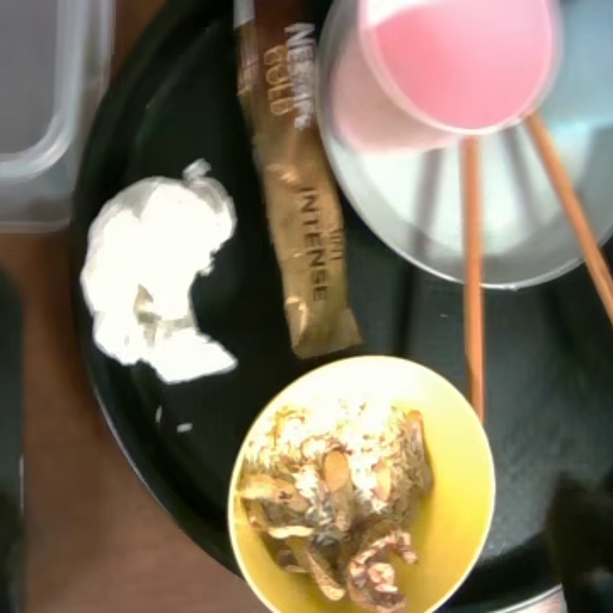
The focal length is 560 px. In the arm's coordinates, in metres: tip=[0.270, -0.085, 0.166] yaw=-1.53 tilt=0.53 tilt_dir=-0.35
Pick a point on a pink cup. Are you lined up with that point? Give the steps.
Pink cup: pixel (445, 65)
Where the gripper would land: (205, 390)
Gap right in the picture ≈ 0.079 m
Gap up in the picture ≈ 0.128 m
Picture right, in the arm's axes = (cos(yaw), sin(yaw)) = (cos(-1.53), sin(-1.53)) = (0.041, -0.999)
Picture up, in the arm's axes = (-sin(yaw), cos(yaw)) = (0.999, 0.041)
Move = gap right · picture right + gap up · picture up = 0.079 · (0.041, -0.999) + 0.128 · (0.999, 0.041) = (0.131, -0.074) m
Goal = tip + move = (0.270, -0.085) + (0.131, -0.074) = (0.401, -0.159) m
Length of the move = √(0.131² + (-0.074)²) = 0.150 m
Lined up (within 0.02 m)? 0.150 ≥ 0.02, so no
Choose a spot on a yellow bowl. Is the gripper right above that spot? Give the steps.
Yellow bowl: pixel (448, 528)
Where the gripper would land: (205, 390)
Gap right in the picture ≈ 0.111 m
Gap up in the picture ≈ -0.064 m
Picture right, in the arm's axes = (cos(yaw), sin(yaw)) = (cos(-1.53), sin(-1.53)) = (0.041, -0.999)
Picture up, in the arm's axes = (-sin(yaw), cos(yaw)) = (0.999, 0.041)
Move = gap right · picture right + gap up · picture up = 0.111 · (0.041, -0.999) + (-0.064) · (0.999, 0.041) = (-0.059, -0.114) m
Goal = tip + move = (0.270, -0.085) + (-0.059, -0.114) = (0.211, -0.199) m
Length of the move = √((-0.059)² + (-0.114)²) = 0.128 m
Lined up (within 0.02 m)? 0.128 ≥ 0.02, so no
